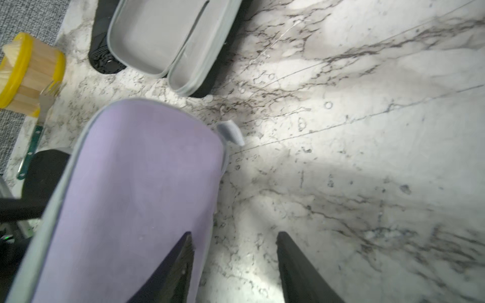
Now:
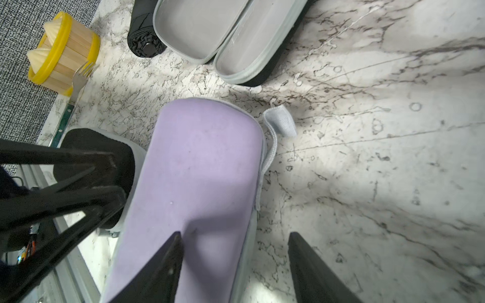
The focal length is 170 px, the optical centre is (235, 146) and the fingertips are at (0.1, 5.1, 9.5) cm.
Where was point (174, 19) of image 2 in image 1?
[130, 38]
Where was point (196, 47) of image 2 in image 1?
[154, 63]
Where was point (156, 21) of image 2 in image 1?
[111, 41]
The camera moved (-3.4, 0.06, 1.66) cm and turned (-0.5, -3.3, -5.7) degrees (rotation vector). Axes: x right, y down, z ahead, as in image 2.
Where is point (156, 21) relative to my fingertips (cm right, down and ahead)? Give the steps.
Match in image 1: (111, 41)
Lens distortion: small
With the camera's turn undone = (111, 41) rotated by (0.5, 3.3, 5.7) degrees = (135, 32)
Shift in x = 135 - 156 = -21 px
Pixels from centre = 135 - 235 = -100 px
Depth = (focal length × move right - pixels from centre × move ahead) / shift = (170 × (-3.4) - (-100) × 1.66) / (-21) = (-578 - (-166)) / (-21) = -412 / (-21) = 19.6 cm
Right of the camera ≈ -9.1 cm
Down from the camera ≈ -13.5 cm
From the fingertips = (right, down, depth) - fingertips = (-9.1, -13.5, 19.6) - (0.1, 5.1, 9.5) = (-9.2, -18.6, 10.1) cm
Would the fingertips close on that exact spot? no
